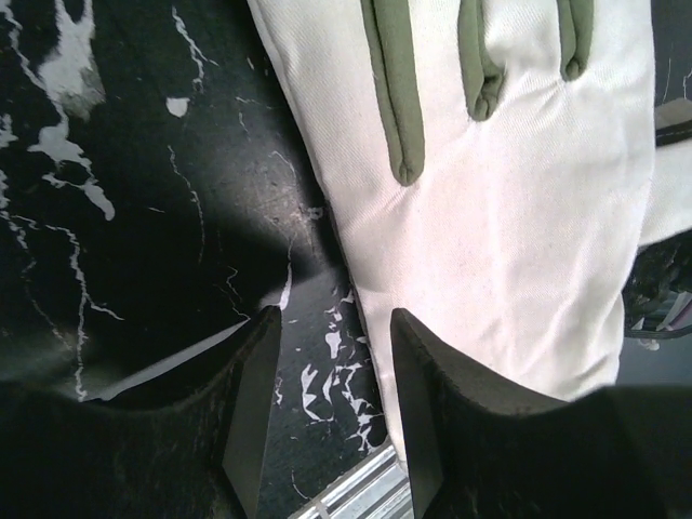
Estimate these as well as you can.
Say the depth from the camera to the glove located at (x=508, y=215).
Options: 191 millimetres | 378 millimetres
191 millimetres

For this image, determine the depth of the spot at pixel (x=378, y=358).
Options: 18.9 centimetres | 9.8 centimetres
18.9 centimetres

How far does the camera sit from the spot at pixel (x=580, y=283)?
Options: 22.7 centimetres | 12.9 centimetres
22.7 centimetres

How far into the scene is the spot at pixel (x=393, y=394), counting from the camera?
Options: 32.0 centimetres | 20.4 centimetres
20.4 centimetres

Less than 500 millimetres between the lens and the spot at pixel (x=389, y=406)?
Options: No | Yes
Yes

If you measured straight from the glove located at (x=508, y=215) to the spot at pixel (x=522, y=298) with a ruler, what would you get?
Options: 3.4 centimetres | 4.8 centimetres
4.8 centimetres

